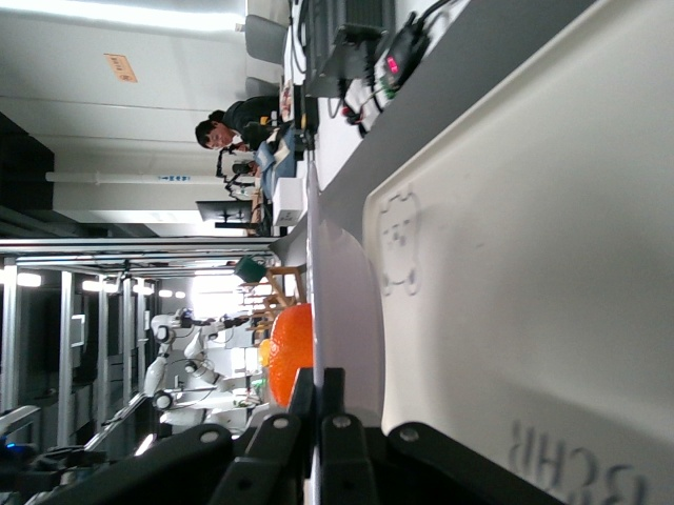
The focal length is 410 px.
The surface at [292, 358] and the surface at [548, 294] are 13.7 cm apart.
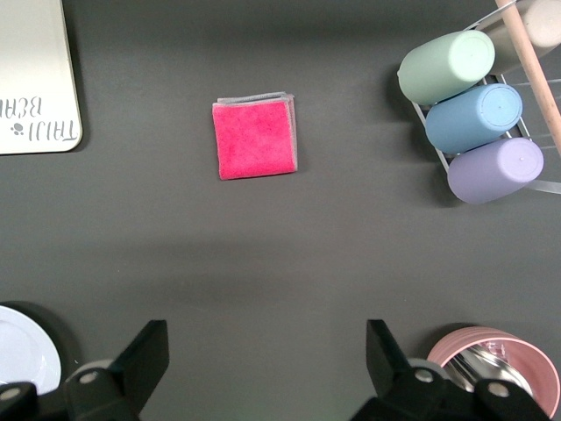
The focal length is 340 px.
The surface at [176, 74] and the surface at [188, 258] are 29.4 cm apart.
